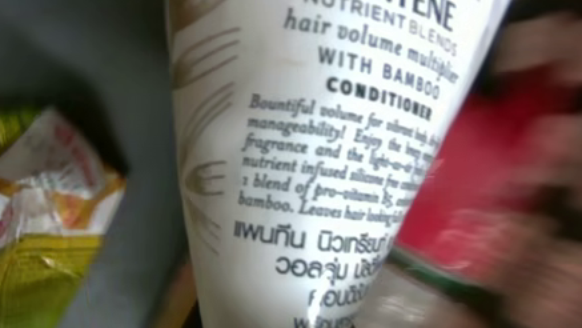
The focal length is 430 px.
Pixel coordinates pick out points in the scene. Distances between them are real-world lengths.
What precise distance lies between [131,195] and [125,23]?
57mm

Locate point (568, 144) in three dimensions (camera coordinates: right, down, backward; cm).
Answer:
(7.5, -0.5, -12.3)

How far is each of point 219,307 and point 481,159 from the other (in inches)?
4.02

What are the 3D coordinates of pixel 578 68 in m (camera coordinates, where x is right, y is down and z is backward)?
(0.078, -0.026, -0.124)

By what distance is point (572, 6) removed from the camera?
126 millimetres

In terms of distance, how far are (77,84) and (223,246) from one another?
0.327ft

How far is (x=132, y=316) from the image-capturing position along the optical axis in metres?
0.158

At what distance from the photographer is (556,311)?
0.353ft

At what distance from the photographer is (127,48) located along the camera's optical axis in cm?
13.3

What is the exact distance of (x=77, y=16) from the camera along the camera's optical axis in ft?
0.411

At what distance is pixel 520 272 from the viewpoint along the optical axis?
0.117 meters

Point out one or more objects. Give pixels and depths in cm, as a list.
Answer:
- white Pantene conditioner tube (321, 163): 5.5 cm

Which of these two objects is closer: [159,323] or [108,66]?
[108,66]

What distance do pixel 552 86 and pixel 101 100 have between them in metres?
0.135

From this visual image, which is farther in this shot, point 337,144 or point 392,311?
point 392,311

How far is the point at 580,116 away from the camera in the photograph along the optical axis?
122 mm

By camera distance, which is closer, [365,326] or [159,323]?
[365,326]

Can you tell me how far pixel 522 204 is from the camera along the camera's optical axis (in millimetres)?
126
